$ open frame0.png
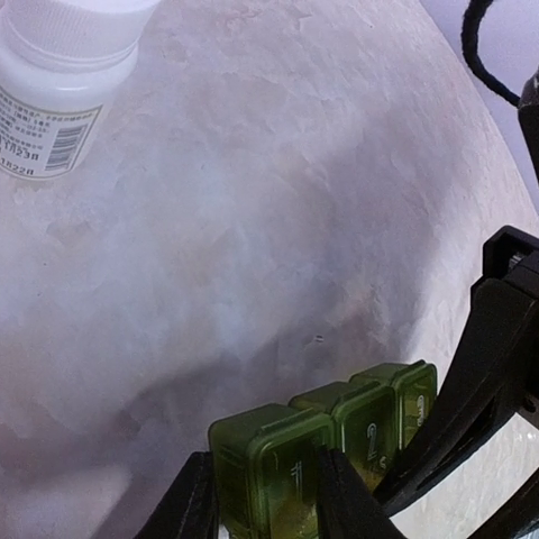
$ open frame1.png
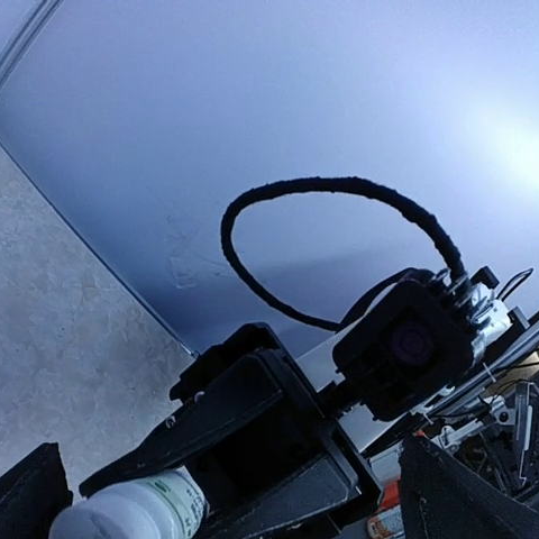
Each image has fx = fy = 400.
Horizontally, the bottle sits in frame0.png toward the left.
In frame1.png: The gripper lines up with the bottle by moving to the left.
